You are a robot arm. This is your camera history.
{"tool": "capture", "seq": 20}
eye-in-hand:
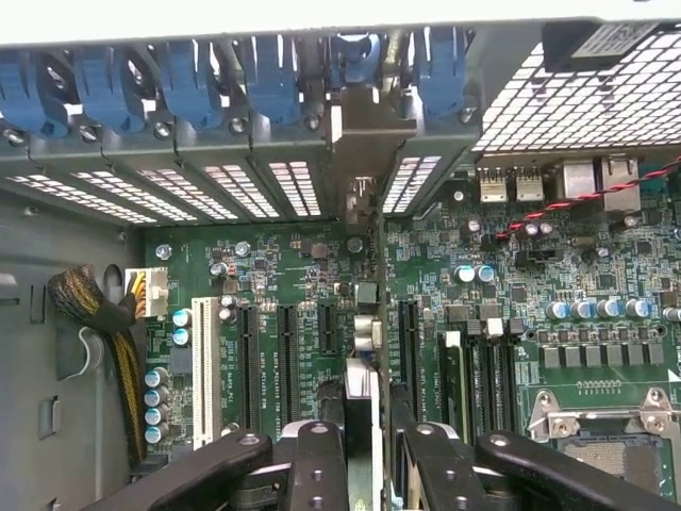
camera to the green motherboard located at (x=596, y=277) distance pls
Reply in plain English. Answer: 8.5 inches or so.
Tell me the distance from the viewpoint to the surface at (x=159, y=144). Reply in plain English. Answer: It's 4.4 inches away.
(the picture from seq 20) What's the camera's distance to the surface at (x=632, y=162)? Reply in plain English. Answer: 7.5 inches.
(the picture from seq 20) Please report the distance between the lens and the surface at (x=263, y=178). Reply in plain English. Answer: I'd say 5.6 inches.
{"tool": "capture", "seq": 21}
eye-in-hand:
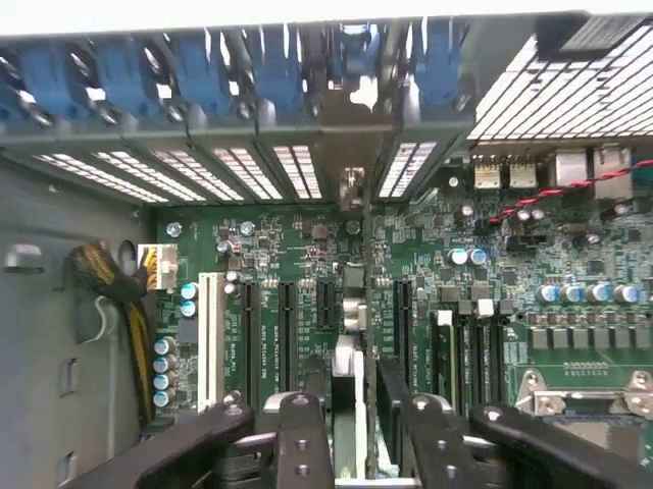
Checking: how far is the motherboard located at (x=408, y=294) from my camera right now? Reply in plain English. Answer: Around 8.2 inches.
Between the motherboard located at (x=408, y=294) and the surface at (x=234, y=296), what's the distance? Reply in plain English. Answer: My estimate is 3.7 inches.
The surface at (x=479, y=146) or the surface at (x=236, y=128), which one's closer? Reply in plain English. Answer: That's the surface at (x=236, y=128).
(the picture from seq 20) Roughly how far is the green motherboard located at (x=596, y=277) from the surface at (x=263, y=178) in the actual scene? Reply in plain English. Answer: Close to 7.0 inches.
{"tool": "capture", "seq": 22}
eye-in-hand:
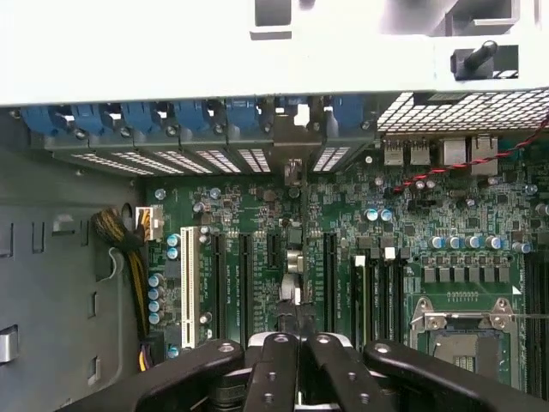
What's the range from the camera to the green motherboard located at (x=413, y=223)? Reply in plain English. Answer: It's 9.7 inches away.
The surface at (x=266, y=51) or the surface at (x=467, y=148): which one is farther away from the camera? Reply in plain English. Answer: I think the surface at (x=467, y=148).
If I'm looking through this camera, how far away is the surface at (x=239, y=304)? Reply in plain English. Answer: The depth is 9.8 inches.
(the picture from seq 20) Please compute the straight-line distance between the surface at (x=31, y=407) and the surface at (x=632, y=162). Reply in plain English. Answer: roughly 10.5 inches
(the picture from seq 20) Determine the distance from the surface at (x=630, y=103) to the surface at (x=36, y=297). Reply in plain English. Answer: Just about 8.7 inches.
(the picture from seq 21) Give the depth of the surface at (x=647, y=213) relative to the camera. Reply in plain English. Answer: Depth: 8.4 inches.
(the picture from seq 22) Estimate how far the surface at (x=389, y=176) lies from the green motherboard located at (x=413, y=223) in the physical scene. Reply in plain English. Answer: Around 1.5 inches.
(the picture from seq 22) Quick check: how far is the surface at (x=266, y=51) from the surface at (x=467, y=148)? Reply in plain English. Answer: Approximately 7.0 inches.
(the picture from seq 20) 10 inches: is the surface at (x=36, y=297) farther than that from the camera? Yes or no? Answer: no
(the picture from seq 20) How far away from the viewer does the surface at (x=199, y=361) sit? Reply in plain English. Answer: It's 8.0 inches away.
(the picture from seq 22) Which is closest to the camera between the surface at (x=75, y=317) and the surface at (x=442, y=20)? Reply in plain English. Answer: the surface at (x=75, y=317)
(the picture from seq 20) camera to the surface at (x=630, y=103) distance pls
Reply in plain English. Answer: 5.6 inches from the camera.
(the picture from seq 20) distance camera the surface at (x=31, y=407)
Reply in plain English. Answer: It's roughly 5.8 inches from the lens.
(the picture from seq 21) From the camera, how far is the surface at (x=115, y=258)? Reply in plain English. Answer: The camera is 7.8 inches from the surface at (x=115, y=258).
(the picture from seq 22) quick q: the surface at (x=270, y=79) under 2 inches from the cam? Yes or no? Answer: no
